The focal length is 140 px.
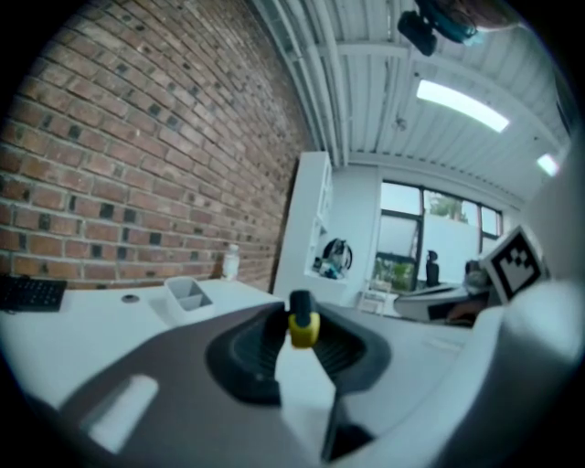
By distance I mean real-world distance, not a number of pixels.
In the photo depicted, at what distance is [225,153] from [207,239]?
41.6 centimetres

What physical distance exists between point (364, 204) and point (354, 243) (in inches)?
27.74

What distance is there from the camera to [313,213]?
113.8 cm

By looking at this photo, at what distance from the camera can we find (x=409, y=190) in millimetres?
2115

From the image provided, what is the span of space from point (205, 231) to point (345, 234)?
6.766 feet

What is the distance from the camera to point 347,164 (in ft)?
7.662

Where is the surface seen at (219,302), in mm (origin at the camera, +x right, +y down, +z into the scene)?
(-252, 232, 412)

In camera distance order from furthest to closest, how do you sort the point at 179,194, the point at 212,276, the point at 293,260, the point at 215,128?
the point at 293,260, the point at 212,276, the point at 215,128, the point at 179,194

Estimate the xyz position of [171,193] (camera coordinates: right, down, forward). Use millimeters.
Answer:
(-431, -147, 382)

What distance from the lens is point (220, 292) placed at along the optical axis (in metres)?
0.486

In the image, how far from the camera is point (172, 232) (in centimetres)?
41.0

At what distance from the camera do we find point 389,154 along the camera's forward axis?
6.643 feet

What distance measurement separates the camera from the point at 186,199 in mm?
444

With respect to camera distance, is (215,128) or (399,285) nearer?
(215,128)

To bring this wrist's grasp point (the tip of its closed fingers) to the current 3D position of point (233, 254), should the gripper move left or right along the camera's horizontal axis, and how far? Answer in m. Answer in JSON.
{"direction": "left", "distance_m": 0.293}

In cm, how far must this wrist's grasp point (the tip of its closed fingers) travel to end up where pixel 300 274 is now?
103.5

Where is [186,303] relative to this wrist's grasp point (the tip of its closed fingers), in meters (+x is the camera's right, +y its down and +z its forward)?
(-0.271, 0.118, 0.159)

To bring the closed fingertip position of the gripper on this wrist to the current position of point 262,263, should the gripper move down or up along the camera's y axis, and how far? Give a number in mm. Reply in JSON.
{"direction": "down", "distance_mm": 175}

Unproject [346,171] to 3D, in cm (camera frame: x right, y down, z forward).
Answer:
(99.0, -117.2, 231.9)

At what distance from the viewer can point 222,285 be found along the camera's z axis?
551mm

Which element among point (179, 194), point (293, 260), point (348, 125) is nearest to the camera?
point (179, 194)

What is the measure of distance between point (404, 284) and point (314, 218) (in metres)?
2.260

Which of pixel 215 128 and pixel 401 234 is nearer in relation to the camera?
pixel 215 128

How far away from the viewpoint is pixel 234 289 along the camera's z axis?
1.784ft

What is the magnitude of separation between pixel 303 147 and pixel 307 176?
0.526 m

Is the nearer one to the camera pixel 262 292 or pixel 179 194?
pixel 179 194

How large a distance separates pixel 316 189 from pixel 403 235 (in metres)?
2.055
